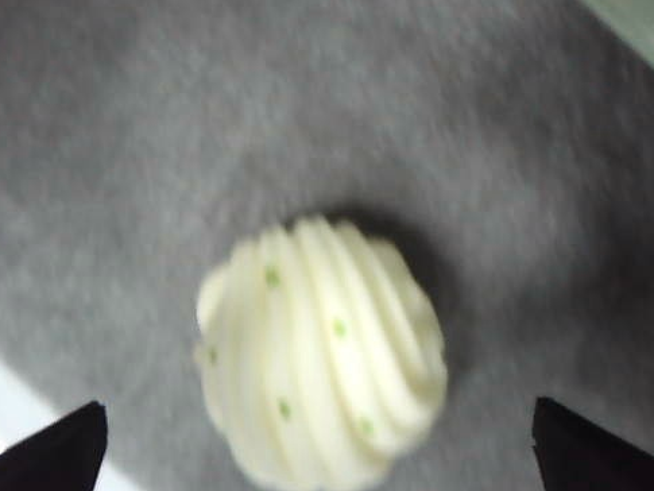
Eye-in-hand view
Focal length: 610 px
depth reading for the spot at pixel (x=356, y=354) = 11.7 centimetres
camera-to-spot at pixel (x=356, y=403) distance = 11.7 centimetres
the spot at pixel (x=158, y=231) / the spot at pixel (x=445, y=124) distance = 7.2 centimetres
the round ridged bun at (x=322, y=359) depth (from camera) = 11.7 centimetres
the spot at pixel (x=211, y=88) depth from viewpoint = 14.0 centimetres
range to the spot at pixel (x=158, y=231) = 14.7 centimetres
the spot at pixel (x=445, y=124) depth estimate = 13.3 centimetres
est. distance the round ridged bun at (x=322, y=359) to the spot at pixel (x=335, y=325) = 0.7 centimetres
